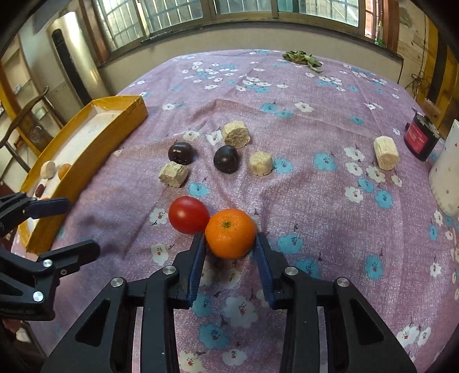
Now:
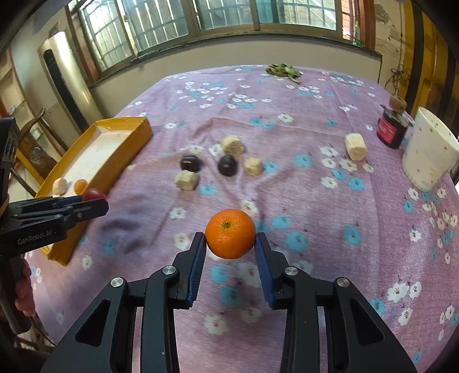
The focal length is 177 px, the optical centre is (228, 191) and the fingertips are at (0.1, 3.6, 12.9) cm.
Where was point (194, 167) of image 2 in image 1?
[186, 158]
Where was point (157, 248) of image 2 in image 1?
[130, 258]
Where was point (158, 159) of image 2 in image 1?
[147, 145]
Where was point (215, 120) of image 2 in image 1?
[219, 103]
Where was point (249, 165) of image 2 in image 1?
[255, 162]
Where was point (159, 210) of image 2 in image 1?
[139, 210]
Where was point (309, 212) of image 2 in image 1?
[327, 233]
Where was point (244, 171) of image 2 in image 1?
[248, 168]
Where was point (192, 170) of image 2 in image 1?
[183, 161]
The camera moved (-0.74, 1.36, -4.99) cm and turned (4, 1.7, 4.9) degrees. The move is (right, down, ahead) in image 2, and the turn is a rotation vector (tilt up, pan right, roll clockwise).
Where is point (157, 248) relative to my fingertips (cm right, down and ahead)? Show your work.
In image 1: (130, 258)
Lens distortion: too large to triangulate
Depth ≈ 17.6 cm
Right of the camera ≈ -7.8 cm
Down from the camera ≈ 6.2 cm
From the fingertips = (right, down, depth) − fingertips = (-7.8, 6.2, 17.6) − (0.1, 3.6, 12.9) = (-7.9, 2.6, 4.7) cm
Would the fingertips close on that exact spot? no
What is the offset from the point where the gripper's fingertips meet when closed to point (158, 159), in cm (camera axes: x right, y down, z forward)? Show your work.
In image 1: (147, 145)
Lens distortion: too large to triangulate
Depth ≈ 25.6 cm
Right of the camera ≈ -10.8 cm
Down from the camera ≈ -4.9 cm
From the fingertips = (right, down, depth) − fingertips = (-10.8, -4.9, 25.6) − (0.1, 3.6, 12.9) = (-10.9, -8.5, 12.7) cm
Would the fingertips close on that exact spot? no
